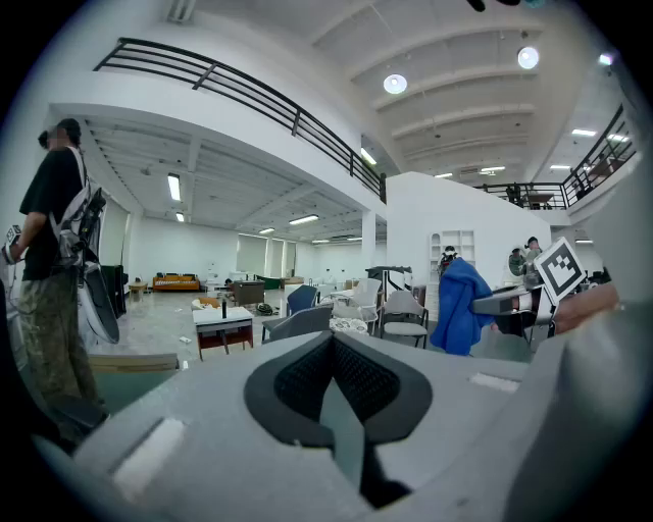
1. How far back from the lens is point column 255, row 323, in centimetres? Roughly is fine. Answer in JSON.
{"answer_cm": 304}
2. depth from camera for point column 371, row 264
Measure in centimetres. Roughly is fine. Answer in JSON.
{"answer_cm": 336}
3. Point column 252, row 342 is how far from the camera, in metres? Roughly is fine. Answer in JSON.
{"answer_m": 1.55}
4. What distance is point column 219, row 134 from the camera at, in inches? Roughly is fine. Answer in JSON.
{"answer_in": 45}
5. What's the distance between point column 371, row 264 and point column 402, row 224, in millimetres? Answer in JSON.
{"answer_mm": 1472}
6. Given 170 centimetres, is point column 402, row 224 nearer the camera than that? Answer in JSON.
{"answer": false}
